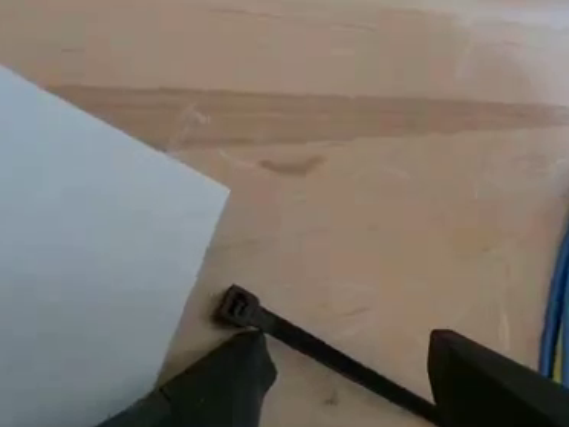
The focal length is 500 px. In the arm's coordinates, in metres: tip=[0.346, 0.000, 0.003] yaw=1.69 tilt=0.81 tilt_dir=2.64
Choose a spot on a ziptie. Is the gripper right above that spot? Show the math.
Ziptie: pixel (318, 355)
Spot straight below the gripper: (320, 351)
Gap right in the image ≈ 0.000 m
Gap up in the image ≈ -0.001 m
Image right, in the arm's axes = (cos(yaw), sin(yaw)) = (cos(1.69), sin(1.69)) = (-0.119, 0.993)
Image up, in the arm's axes = (-sin(yaw), cos(yaw)) = (-0.993, -0.119)
Move = gap right × image right + gap up × image up = 0.000 × (-0.119, 0.993) + (-0.001) × (-0.993, -0.119) = (0.001, 0.000) m
New position = tip + move = (0.346, 0.000) + (0.001, 0.000) = (0.347, 0.000) m
Length of the move = √(0.001² + 0.000²) = 0.001 m
Lined up (within 0.02 m)? 0.001 < 0.02, so yes
